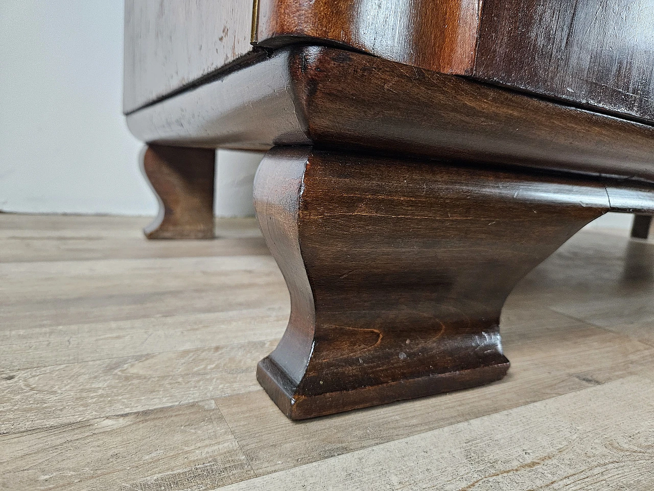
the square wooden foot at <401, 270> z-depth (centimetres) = 35
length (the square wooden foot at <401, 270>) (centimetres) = 20
